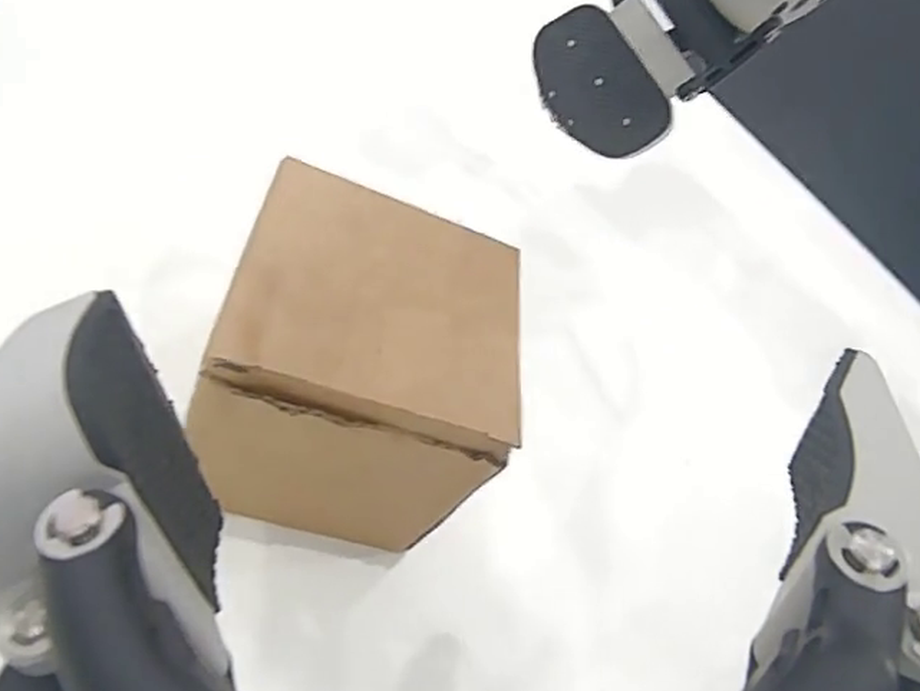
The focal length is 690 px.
How much jaw opening does the cardboard near <358, 390> require?
[A] 81 millimetres
[B] 27 millimetres
[C] 16 millimetres
[D] 47 millimetres
=> [A]
Range to the cardboard near <358, 390>?
[A] 167 millimetres
[B] 44 millimetres
[C] 86 millimetres
[D] 325 millimetres
=> [A]
